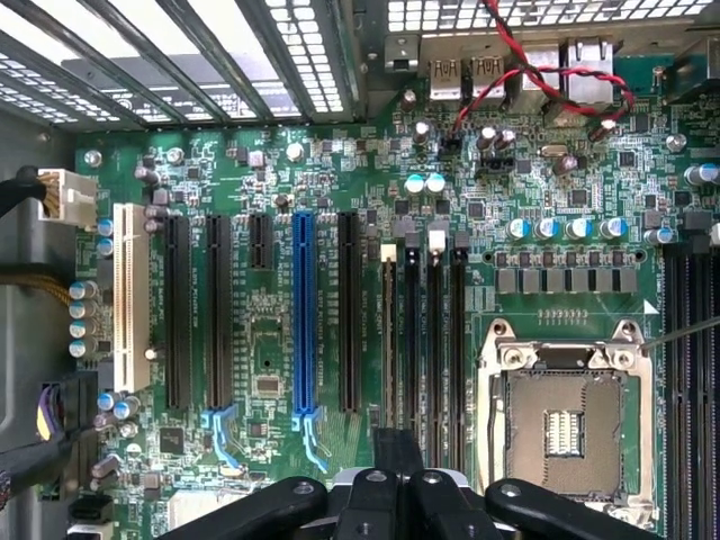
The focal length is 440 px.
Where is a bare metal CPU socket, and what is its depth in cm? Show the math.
Location: (563, 423)
Edge pixels: (475, 421), (654, 422)
Apparent size = √((654 − 475)² + (422 − 421)²) = 179 px
Actual size ≈ 7.9 cm
Distance from the camera = focal length × actual size ÷ apparent size = 440 × 7.9 ÷ 179 = 19.4 cm
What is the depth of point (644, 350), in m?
0.192
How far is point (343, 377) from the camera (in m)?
0.198
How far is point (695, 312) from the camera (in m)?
0.190
